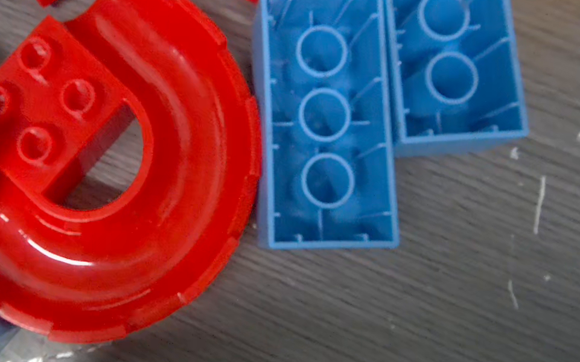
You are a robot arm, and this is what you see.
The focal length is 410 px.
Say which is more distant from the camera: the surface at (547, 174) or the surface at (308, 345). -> the surface at (547, 174)
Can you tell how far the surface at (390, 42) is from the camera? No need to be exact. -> 0.12 meters
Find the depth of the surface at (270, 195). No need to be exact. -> 0.10 meters
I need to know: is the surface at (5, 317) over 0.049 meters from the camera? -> yes
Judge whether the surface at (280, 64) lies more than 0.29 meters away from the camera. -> no
